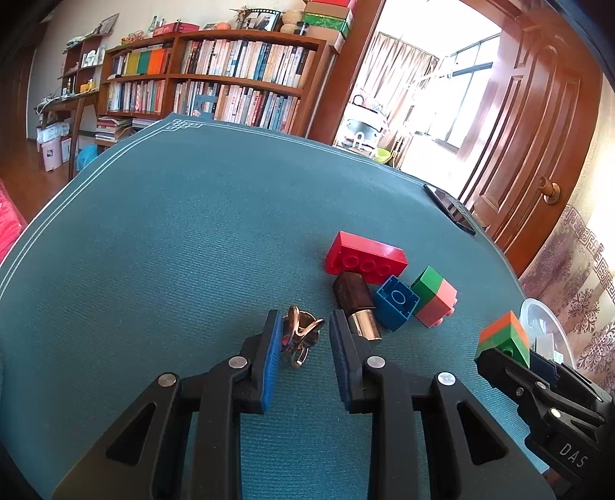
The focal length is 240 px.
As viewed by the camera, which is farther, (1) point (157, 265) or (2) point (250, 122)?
(2) point (250, 122)

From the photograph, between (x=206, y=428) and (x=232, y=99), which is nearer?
(x=206, y=428)

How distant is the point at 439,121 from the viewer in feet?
9.214

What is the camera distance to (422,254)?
0.260 m

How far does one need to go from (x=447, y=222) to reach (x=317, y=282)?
328 millimetres

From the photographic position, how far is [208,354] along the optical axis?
4.54 inches

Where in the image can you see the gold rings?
[300,334]

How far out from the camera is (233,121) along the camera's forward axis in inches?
39.31

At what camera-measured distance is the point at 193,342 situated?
0.384 feet

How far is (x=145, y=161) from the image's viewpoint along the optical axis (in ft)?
0.782

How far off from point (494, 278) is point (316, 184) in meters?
0.322

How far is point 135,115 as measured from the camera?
3.269 ft

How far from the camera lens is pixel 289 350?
0.413 feet

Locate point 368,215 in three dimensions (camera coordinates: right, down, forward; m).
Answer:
(0.081, -0.053, 0.287)

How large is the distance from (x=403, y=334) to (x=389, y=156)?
14.224ft

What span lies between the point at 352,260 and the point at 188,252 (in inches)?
4.99

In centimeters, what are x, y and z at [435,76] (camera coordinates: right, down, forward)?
(235.1, -321.0, 278.5)

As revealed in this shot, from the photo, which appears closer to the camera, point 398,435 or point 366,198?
point 398,435
